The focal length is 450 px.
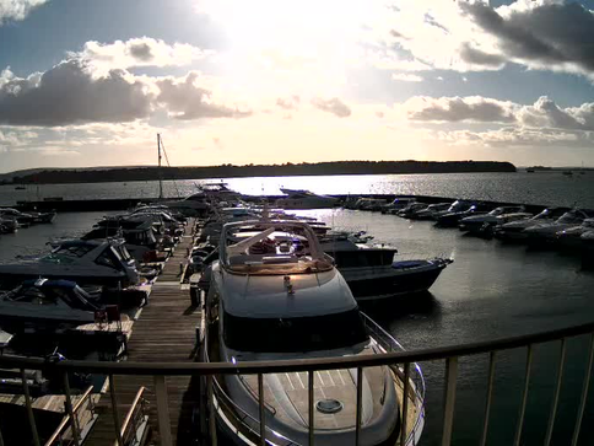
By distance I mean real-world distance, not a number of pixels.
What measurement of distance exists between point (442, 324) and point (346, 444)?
15409 mm

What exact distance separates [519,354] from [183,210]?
42.6 m

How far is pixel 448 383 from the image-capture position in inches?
100

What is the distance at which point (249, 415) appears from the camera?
242 inches

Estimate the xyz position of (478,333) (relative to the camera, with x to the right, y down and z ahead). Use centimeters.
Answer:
(749, 457, 1889)

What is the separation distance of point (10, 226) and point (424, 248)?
44430 mm

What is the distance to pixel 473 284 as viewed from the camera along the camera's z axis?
26923mm

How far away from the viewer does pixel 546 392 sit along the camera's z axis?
45.2 feet

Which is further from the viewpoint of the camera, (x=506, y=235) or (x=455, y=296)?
(x=506, y=235)

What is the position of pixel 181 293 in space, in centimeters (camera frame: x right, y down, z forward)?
(-483, 292, 1879)

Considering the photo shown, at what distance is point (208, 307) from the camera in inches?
428

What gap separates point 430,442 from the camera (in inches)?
442

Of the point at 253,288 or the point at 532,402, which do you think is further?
the point at 532,402

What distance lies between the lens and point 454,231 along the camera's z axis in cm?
4906

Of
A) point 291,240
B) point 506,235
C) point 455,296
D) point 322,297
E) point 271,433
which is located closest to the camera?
point 271,433

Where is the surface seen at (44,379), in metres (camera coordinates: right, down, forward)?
(-6.92, 4.28, 12.31)

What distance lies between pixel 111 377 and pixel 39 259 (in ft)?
75.7

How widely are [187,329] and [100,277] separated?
8998 millimetres

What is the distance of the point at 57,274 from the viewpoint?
2107 centimetres

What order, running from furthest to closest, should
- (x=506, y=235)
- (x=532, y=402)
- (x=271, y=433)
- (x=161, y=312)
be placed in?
(x=506, y=235) > (x=161, y=312) > (x=532, y=402) > (x=271, y=433)

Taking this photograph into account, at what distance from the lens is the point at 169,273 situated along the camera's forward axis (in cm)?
2278

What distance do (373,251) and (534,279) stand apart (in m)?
12.8

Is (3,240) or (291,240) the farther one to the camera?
(3,240)
